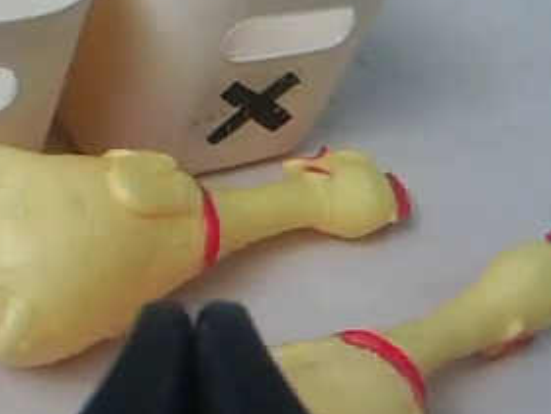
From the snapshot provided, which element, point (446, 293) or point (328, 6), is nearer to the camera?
point (328, 6)

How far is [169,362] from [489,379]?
41.9 centimetres

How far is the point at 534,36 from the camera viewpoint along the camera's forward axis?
30.27 inches

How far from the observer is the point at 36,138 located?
0.407 metres

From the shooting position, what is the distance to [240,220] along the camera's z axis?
1.500 ft

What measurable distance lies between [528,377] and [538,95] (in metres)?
0.264

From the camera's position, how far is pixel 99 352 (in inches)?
16.91

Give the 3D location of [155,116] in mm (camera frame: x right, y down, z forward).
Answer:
(-59, -44, 470)

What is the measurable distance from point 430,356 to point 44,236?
176mm

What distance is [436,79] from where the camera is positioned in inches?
26.67

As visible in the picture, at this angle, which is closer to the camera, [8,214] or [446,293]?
[8,214]

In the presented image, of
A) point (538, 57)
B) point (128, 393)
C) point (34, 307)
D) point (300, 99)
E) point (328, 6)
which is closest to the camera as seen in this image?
point (128, 393)

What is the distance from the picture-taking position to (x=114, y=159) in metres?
0.412

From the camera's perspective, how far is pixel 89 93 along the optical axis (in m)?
0.478

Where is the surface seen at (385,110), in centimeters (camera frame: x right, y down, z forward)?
(7.1, -6.2, 63.1)

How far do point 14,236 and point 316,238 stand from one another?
0.202m

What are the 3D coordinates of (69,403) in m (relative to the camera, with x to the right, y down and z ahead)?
(-0.086, 0.082, 0.408)

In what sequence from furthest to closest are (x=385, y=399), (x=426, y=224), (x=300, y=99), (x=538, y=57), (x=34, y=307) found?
(x=538, y=57) > (x=426, y=224) > (x=300, y=99) > (x=385, y=399) > (x=34, y=307)

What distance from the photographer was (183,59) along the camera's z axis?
1.457 feet

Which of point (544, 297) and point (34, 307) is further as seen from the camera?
point (544, 297)

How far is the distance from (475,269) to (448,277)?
2.0 cm

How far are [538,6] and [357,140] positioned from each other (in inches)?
11.52

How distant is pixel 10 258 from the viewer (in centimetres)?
36.0
